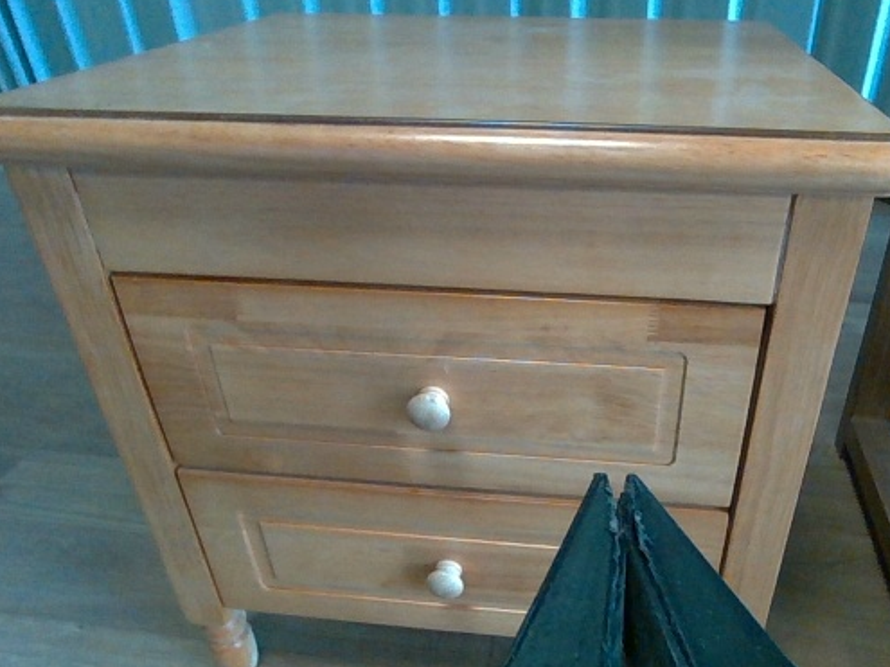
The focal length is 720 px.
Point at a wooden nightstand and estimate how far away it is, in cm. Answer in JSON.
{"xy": [398, 277], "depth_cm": 39.0}
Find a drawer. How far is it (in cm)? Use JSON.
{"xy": [297, 547], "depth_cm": 52.2}
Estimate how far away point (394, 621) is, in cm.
56.0
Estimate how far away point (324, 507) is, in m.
0.497
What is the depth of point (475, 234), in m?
0.371
